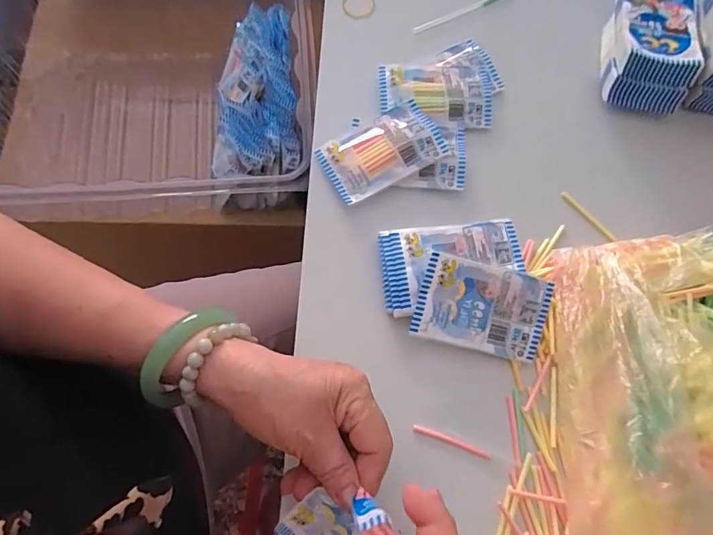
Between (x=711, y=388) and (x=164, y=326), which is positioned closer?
(x=164, y=326)

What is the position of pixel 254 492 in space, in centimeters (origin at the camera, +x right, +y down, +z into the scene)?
(-19.6, 43.4, 88.7)

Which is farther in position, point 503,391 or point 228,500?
point 228,500

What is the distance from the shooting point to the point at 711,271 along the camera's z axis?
357mm

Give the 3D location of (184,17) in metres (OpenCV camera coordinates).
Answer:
(-0.295, -0.427, 0.814)

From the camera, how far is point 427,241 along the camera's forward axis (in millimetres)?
386

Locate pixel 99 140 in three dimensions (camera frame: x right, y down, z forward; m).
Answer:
(-0.386, -0.189, 0.709)

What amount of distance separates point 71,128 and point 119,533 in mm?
633

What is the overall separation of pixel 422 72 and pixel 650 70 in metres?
0.21

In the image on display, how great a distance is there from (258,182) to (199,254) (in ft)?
0.69

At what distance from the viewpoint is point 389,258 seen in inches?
15.09

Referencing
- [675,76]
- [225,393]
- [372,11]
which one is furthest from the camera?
[372,11]

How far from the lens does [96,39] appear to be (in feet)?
2.62

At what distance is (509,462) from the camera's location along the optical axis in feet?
1.14

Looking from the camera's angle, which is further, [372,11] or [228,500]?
[228,500]

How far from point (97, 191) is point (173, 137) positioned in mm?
250

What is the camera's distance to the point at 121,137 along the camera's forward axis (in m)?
0.72

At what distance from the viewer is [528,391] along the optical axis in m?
0.36

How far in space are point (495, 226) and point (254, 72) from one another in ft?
1.44

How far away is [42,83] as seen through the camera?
2.342ft

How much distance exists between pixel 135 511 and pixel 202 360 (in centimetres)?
9.6

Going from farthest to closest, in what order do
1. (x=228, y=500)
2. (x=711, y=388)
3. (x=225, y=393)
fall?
(x=228, y=500) → (x=711, y=388) → (x=225, y=393)

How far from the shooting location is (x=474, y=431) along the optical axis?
354 mm
